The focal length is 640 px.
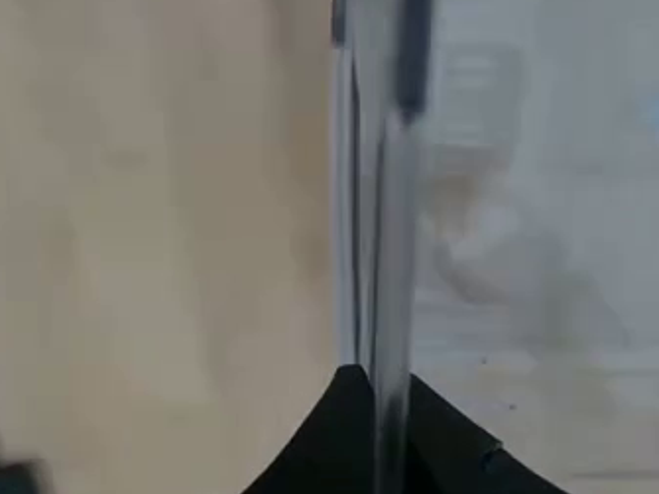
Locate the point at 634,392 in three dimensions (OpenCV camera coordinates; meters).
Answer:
(0.130, 0.062, 0.270)

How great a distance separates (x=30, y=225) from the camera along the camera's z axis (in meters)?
0.25

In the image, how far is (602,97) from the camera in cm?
24.5

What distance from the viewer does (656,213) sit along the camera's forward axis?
25.5 centimetres

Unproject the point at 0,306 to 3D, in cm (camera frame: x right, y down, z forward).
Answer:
(-13.7, 2.5, 26.1)

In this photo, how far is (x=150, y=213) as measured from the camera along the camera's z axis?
25.3cm

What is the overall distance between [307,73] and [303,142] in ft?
0.08

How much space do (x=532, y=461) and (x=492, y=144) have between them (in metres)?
0.14

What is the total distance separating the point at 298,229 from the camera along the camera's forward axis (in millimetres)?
255

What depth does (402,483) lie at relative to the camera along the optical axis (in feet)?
0.27

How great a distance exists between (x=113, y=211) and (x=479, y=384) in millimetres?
167

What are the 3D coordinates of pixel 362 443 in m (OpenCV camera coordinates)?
(0.004, 0.024, 0.075)

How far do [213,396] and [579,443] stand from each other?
0.16 meters

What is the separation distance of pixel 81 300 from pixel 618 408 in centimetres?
23.2

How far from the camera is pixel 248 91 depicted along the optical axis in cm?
24.4

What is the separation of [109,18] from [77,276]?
0.331ft

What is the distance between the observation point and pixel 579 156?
0.25 m

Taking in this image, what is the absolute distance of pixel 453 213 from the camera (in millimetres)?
254
